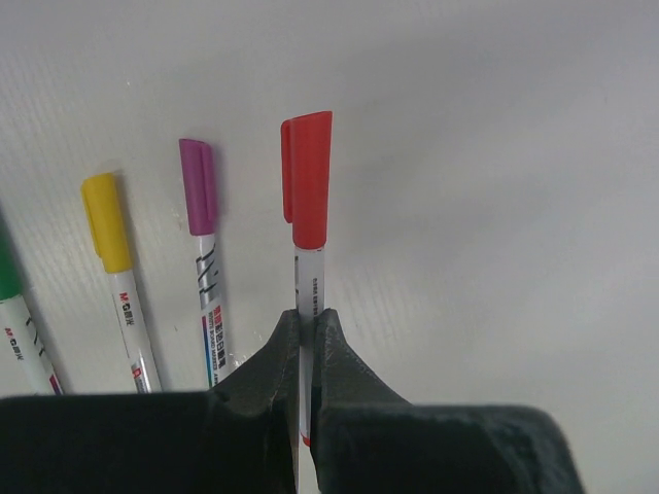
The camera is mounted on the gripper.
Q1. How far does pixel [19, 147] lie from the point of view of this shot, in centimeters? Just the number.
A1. 16

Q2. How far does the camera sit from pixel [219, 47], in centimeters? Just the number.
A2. 17

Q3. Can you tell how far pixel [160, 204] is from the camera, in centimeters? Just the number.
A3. 18

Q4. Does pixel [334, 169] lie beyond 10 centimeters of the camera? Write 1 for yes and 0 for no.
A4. 1

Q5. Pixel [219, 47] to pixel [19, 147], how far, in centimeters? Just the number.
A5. 9

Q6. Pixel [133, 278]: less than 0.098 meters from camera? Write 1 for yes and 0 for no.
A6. 0

